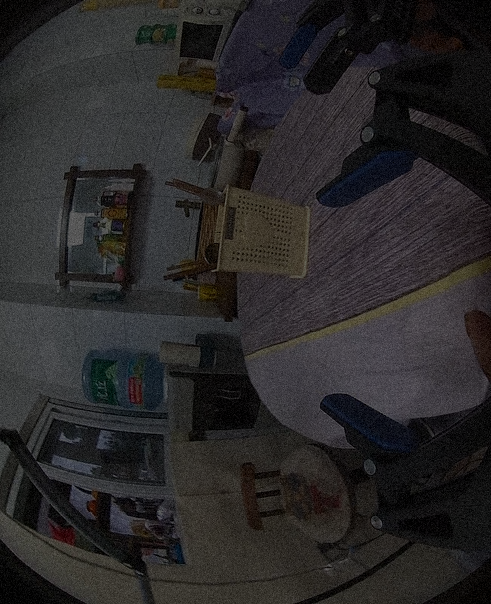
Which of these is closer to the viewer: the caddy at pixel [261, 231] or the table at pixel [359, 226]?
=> the table
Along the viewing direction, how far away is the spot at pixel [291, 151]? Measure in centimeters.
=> approximately 46.2cm
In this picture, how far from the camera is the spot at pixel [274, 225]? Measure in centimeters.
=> approximately 36.8cm
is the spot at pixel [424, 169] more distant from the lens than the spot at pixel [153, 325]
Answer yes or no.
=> no
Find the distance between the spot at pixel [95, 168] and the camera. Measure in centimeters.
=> approximately 102.1cm
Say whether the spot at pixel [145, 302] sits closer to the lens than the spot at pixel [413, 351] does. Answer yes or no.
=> no
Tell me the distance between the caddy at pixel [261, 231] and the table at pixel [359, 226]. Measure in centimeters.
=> approximately 15.5cm
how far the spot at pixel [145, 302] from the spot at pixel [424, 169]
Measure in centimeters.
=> approximately 124.7cm
